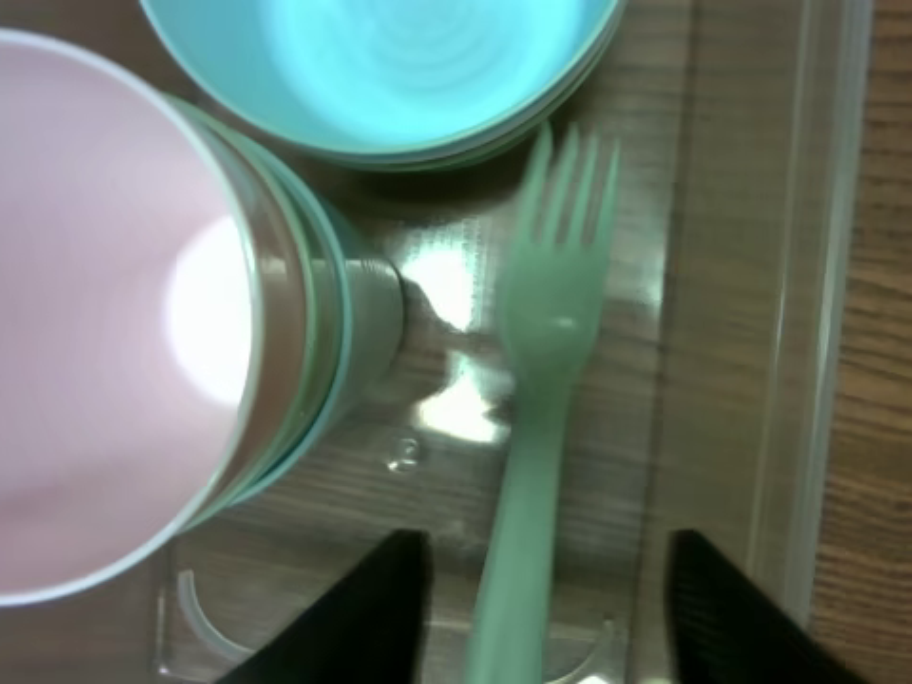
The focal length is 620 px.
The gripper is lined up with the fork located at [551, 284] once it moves 0.4 cm right and 0.4 cm up.
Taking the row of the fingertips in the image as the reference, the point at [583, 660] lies below it.
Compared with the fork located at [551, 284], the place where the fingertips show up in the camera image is lower.
